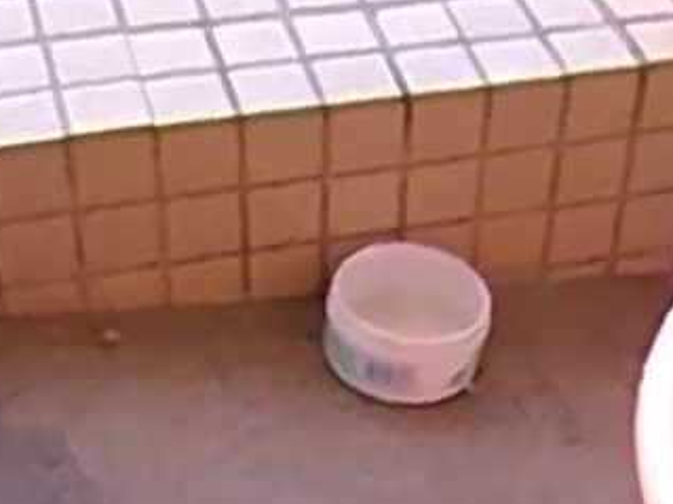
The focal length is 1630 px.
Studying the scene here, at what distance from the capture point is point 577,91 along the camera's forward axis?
99.8 centimetres

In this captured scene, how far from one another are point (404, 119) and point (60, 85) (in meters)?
0.20

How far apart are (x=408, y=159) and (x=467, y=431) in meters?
0.17

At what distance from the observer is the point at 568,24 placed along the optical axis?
3.373 ft

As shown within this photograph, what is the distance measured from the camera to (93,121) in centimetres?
93.0

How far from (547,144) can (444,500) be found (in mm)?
238

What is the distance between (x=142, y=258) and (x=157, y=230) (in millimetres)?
22

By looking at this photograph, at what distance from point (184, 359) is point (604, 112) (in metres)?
0.30

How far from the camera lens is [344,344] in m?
0.96

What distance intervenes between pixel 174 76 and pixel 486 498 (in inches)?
12.29

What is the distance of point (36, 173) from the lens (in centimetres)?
93.7

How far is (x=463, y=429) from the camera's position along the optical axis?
0.97 m

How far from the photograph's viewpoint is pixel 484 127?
99.3 cm

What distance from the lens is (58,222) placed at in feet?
3.16

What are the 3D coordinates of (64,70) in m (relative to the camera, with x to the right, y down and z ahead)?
(-0.161, -0.107, 0.975)

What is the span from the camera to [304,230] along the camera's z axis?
1.01 metres

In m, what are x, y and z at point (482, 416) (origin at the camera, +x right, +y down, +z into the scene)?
(0.089, 0.100, 0.985)

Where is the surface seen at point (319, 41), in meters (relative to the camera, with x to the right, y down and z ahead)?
(-0.010, -0.130, 1.010)
